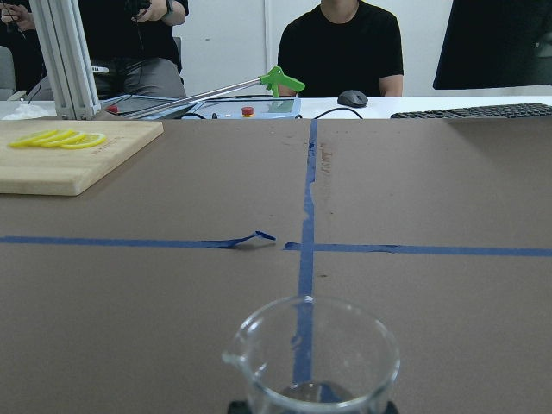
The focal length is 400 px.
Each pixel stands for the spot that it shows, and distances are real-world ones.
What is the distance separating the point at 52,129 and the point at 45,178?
160mm

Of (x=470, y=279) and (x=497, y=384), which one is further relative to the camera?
(x=470, y=279)

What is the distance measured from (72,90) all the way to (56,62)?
0.047 meters

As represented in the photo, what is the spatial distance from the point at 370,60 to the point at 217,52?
1.280 meters

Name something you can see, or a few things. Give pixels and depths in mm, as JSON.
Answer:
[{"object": "cup", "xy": [312, 352], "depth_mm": 216}]

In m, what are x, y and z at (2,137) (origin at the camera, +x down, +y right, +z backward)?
(-0.094, -0.380, -0.550)

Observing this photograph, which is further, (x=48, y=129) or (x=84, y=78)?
(x=84, y=78)

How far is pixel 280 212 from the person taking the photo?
368mm

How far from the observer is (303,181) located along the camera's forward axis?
434 millimetres

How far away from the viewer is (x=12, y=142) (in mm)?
507

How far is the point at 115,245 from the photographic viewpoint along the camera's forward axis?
32.4cm

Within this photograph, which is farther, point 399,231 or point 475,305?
point 399,231

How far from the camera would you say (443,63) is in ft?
2.196

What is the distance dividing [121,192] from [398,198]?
11.18 inches

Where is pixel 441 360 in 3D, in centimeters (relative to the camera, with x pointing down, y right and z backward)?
(8.2, 8.7, -21.1)

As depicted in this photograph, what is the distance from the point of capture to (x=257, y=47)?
2425 mm

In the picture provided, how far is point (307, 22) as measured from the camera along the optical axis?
1.513 m

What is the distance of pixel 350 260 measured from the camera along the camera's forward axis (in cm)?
29.7
